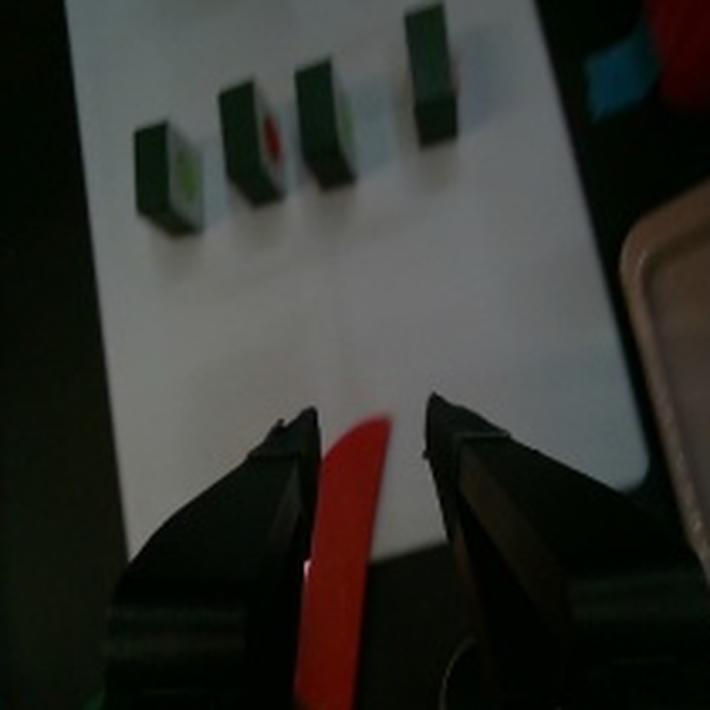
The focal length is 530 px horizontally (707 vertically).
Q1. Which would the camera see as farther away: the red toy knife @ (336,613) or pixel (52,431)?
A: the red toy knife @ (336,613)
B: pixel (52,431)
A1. B

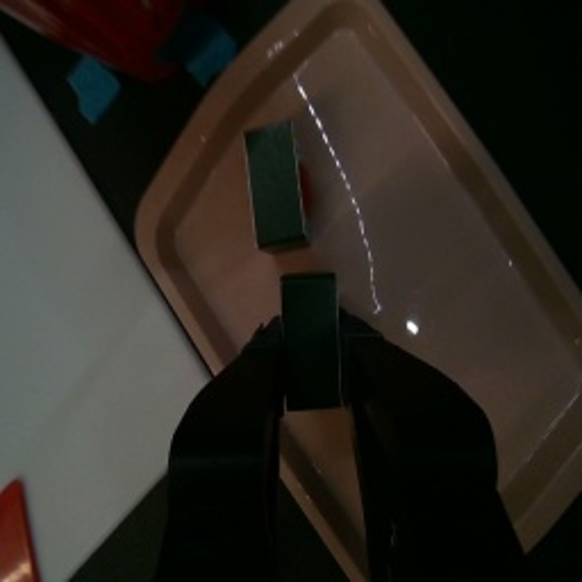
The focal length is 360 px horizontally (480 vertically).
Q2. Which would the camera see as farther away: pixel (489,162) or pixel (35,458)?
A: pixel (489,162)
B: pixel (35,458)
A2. B

